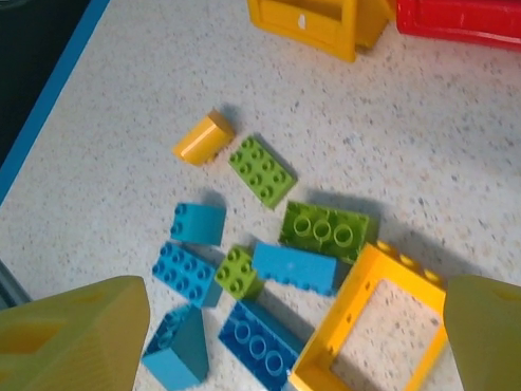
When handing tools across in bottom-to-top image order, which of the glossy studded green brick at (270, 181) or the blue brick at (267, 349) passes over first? The blue brick.
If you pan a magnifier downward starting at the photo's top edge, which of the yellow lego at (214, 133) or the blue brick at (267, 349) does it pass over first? The yellow lego.
